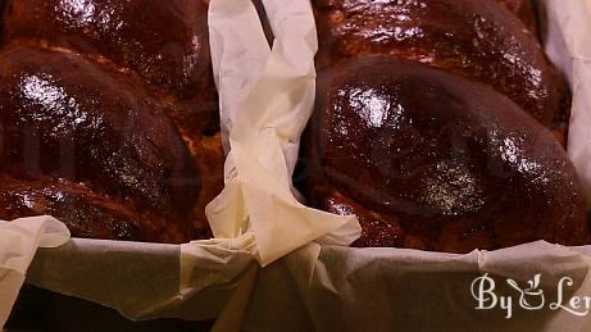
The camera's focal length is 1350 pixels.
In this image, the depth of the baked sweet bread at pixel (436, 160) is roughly 53.1 cm.
